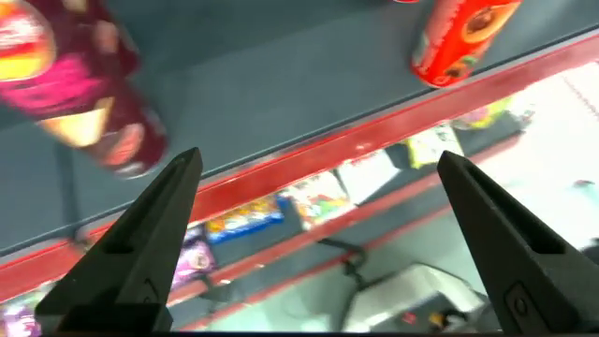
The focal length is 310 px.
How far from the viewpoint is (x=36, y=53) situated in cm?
16.4

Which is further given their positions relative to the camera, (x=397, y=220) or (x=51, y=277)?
(x=397, y=220)

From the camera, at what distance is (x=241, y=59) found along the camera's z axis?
0.349 metres

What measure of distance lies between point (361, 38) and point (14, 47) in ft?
1.033

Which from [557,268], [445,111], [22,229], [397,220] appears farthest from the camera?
[397,220]

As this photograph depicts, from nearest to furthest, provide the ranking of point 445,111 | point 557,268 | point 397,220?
point 557,268 → point 445,111 → point 397,220

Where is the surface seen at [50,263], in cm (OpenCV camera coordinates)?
(-22.3, 8.1, 27.3)

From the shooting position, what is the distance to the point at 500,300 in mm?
91

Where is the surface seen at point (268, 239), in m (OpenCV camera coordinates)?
(-0.068, 0.143, 0.670)

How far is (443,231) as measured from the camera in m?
1.208

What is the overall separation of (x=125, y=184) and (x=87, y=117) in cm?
9.3

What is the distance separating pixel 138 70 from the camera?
34.4 cm

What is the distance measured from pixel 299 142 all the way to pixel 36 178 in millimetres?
254

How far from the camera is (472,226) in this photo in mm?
105

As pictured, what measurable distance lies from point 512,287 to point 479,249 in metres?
0.018

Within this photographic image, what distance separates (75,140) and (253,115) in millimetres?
153

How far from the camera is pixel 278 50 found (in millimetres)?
355

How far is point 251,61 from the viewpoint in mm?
348

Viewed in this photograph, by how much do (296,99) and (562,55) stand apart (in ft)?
1.070

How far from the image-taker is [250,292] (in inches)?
39.55

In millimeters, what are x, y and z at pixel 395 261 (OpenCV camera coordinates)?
(358, 329, 1144)

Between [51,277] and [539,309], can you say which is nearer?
[539,309]

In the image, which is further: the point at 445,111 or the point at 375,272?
the point at 375,272
